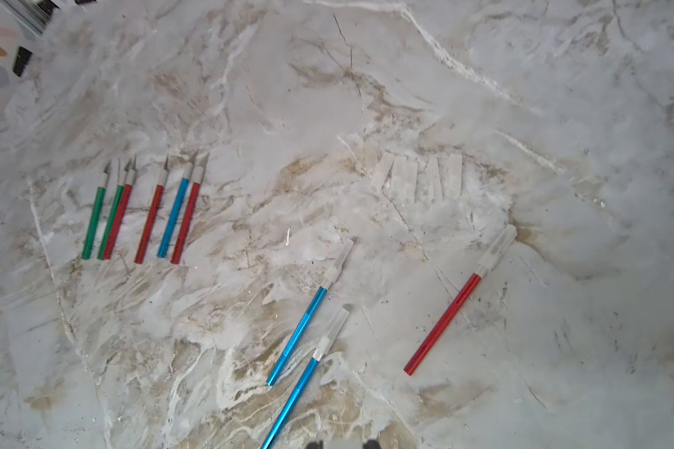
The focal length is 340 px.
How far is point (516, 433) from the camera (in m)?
0.24
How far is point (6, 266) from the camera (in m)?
0.46
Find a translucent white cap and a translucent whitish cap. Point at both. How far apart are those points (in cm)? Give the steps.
Translucent white cap: at (335, 269), depth ≈ 31.0 cm
Translucent whitish cap: at (495, 252), depth ≈ 27.4 cm
Gap in the image plane ≈ 13.2 cm
Depth gap = 31.0 - 27.4 = 3.6 cm
Straight-line distance = √(gap in the image plane² + depth gap²) = √(13.2² + 3.6²) = 13.7 cm
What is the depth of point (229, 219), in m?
0.37
